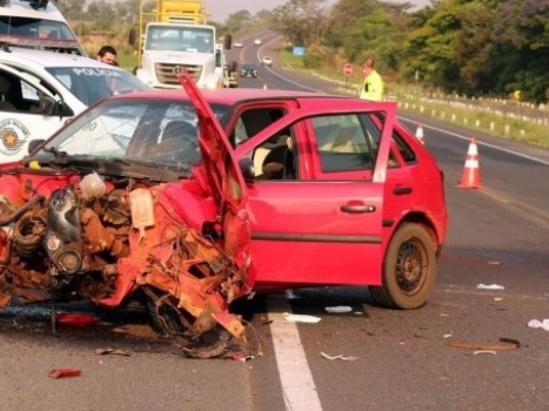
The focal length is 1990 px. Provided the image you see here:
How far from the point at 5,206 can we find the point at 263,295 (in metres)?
3.11

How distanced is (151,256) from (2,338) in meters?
1.07

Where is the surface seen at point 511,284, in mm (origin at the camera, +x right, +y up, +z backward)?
(2018, -674, -16923)

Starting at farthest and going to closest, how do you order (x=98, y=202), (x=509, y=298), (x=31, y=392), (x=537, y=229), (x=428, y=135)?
1. (x=428, y=135)
2. (x=537, y=229)
3. (x=509, y=298)
4. (x=98, y=202)
5. (x=31, y=392)

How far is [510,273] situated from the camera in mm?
18013

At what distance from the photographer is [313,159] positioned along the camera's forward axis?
1365 cm

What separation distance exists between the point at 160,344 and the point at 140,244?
644 millimetres

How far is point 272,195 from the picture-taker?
13014 mm

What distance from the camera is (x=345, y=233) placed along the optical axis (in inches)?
519

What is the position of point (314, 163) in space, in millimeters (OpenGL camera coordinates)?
(274, 286, -13636)

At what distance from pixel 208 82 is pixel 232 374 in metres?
40.6

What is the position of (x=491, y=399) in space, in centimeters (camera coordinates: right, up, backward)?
(115, -103, -1054)

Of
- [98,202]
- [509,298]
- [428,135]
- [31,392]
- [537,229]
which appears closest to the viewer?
[31,392]

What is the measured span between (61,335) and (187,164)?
1459 millimetres

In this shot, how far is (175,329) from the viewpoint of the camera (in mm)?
12033

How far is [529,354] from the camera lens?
12.5 m

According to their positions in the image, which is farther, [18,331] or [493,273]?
[493,273]

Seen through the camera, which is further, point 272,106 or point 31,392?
point 272,106

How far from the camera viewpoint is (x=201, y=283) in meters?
11.8

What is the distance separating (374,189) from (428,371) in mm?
2242

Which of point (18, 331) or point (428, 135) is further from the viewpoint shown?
point (428, 135)

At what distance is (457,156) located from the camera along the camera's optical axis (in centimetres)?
4710

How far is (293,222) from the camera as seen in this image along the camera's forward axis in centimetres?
1296
